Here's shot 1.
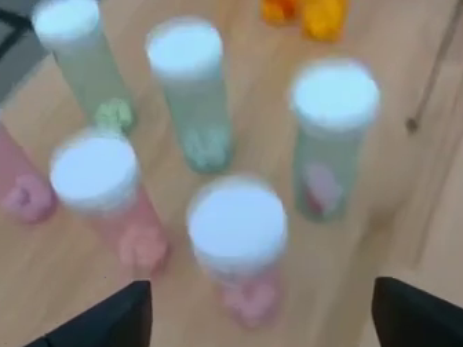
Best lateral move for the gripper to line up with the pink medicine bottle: left.
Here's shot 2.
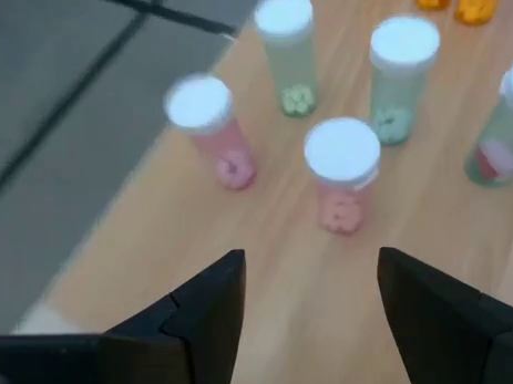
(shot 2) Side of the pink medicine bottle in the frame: right.
